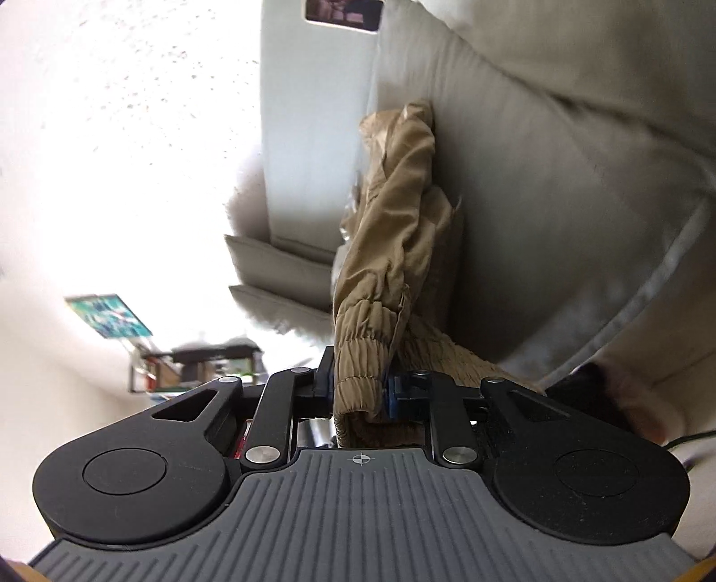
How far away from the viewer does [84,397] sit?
2.150 meters

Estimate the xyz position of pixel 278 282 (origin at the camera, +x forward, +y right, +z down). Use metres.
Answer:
(1.141, -0.297, -0.024)

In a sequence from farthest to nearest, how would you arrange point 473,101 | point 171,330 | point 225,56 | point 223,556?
point 171,330 > point 225,56 > point 473,101 > point 223,556

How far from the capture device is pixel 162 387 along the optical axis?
84.53 inches

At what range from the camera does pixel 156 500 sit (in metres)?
0.041

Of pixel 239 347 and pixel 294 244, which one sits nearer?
pixel 294 244

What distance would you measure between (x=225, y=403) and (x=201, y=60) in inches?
32.77

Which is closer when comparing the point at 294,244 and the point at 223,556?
the point at 223,556

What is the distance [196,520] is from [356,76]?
0.732m

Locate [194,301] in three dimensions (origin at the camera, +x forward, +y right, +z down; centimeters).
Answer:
(149.5, -83.1, 6.0)

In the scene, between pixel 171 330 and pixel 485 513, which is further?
pixel 171 330

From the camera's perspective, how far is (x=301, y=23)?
1.667 feet

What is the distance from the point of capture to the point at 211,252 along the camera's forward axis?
3.954 ft

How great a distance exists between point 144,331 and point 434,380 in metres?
2.117

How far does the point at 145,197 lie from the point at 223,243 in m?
0.358

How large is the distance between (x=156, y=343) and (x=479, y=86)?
7.354 ft

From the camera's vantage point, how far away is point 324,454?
0.060 meters

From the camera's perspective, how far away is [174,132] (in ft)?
2.405

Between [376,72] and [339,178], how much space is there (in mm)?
348

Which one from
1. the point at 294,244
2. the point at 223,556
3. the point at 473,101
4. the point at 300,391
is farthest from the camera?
the point at 294,244

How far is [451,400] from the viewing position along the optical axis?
8.1 centimetres

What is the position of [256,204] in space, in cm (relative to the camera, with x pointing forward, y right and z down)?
(103.9, -35.5, -28.0)

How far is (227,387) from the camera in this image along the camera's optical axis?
0.276 feet
